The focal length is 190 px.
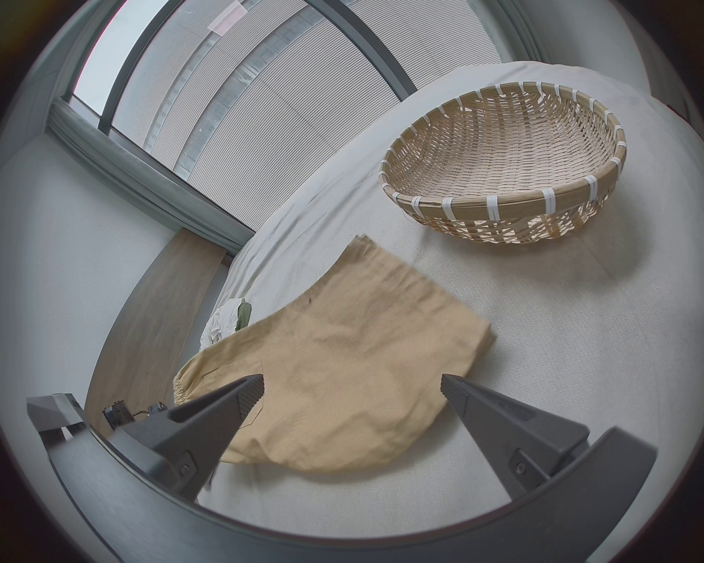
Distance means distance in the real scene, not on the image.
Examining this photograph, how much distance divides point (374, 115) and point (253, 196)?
36.14 inches

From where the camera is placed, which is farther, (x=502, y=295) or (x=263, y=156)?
(x=263, y=156)

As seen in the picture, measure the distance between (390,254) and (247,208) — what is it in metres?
1.296

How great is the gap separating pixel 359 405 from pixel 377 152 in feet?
1.939

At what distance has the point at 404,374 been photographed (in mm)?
149

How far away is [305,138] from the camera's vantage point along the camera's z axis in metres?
0.933

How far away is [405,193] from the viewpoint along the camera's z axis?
231 millimetres

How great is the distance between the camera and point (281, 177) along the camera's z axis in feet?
3.502

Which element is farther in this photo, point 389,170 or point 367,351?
point 389,170

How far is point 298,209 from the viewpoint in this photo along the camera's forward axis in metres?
0.720

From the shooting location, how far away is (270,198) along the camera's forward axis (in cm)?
114.9

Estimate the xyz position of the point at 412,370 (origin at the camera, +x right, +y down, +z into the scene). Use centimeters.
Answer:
(5.2, 7.3, 14.7)

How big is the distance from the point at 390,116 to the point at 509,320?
910 mm

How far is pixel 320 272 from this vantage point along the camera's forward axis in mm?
352

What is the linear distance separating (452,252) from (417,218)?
5.3 centimetres

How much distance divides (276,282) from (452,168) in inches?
18.07

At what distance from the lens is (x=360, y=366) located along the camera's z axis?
0.183 metres

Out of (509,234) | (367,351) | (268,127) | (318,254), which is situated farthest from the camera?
(268,127)

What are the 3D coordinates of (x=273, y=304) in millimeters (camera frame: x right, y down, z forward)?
(-182, 51, 429)

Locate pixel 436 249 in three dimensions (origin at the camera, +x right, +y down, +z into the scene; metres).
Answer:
(0.096, -0.037, 0.203)

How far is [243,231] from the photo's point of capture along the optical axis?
1224 millimetres

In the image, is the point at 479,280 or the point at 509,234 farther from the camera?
the point at 479,280

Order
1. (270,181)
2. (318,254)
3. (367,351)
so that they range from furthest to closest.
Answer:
(270,181), (318,254), (367,351)
